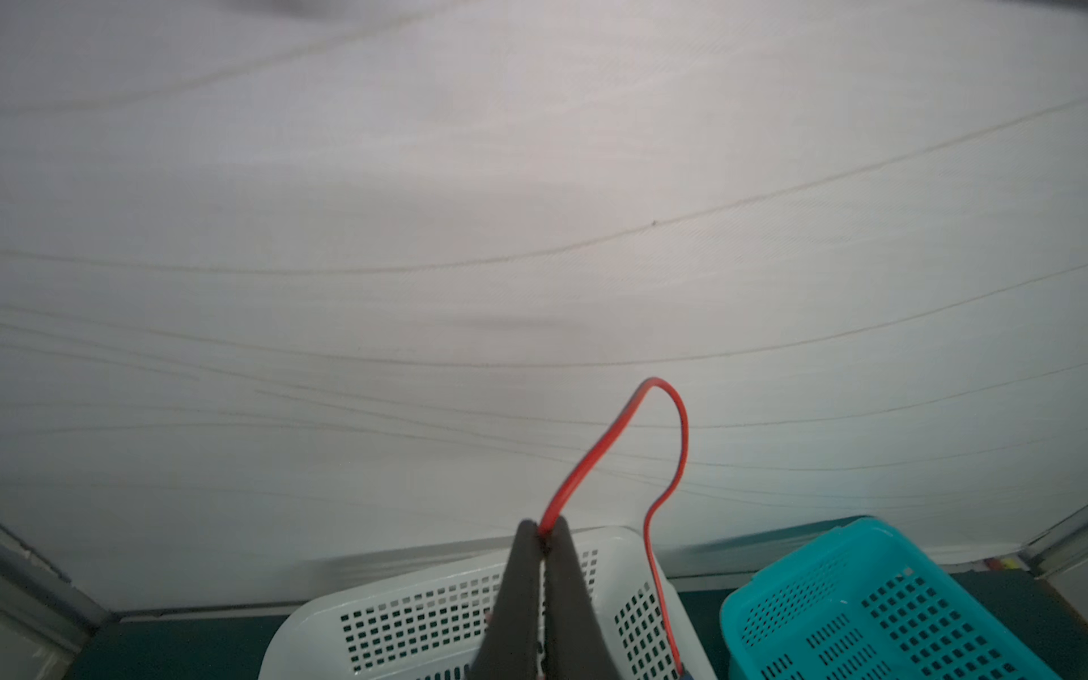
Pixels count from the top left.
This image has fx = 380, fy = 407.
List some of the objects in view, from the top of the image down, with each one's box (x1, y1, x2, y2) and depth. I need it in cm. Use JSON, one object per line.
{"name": "teal plastic basket", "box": [720, 518, 1058, 680], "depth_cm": 45.0}
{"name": "white plastic basket", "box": [259, 528, 715, 680], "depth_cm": 37.9}

